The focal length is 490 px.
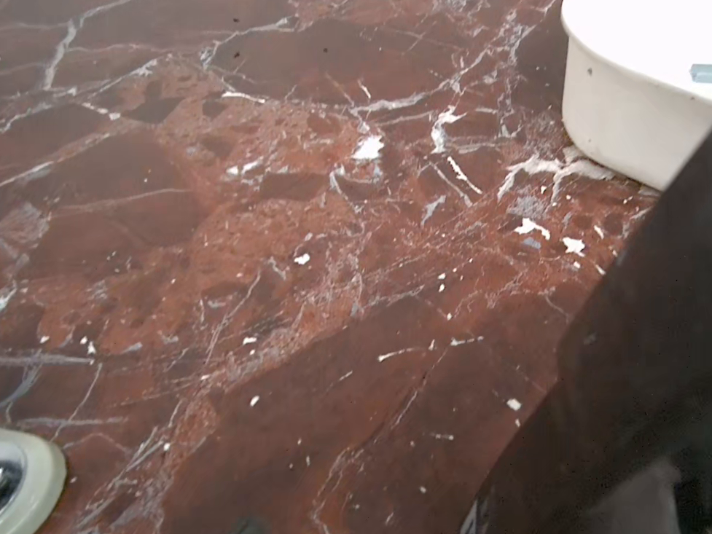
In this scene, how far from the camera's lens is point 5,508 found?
185 mm

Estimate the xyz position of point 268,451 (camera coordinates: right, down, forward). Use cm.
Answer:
(-2.8, 6.1, 18.8)

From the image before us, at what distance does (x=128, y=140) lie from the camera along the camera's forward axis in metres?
0.31

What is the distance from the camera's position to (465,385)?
18.7 cm

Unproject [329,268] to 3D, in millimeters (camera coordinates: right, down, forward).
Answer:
(-10, 1, 234)

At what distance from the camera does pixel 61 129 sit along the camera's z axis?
32.3cm

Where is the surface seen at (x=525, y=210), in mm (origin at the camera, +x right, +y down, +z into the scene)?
(86, -27, 237)

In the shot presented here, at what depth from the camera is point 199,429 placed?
19.8cm

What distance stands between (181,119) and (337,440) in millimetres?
211

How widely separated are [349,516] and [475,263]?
11.1 centimetres

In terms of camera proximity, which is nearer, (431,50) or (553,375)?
(553,375)

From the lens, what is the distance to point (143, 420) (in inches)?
8.04

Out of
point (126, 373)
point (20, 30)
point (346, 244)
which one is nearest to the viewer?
point (126, 373)

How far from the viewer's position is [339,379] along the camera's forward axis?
19.9 cm

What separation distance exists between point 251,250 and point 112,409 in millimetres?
79

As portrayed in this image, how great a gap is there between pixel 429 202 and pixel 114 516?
0.552 feet

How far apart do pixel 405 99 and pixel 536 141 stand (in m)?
0.09

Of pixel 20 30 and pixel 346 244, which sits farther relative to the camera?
pixel 20 30

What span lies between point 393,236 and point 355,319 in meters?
0.05

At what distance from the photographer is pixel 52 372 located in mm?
224

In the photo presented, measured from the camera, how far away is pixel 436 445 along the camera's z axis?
176 mm

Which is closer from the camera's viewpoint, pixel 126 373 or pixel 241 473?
pixel 241 473

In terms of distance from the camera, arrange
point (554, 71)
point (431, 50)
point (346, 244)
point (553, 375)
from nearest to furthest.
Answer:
point (553, 375) → point (346, 244) → point (554, 71) → point (431, 50)
